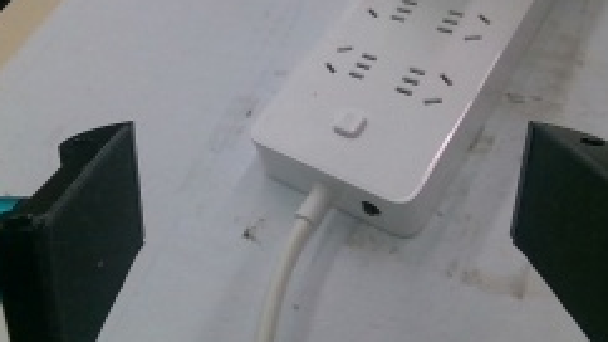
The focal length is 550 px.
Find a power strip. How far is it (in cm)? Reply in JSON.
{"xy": [370, 124], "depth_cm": 24.2}
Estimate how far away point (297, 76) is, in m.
0.270
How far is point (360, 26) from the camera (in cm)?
28.0
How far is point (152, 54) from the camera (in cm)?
35.7
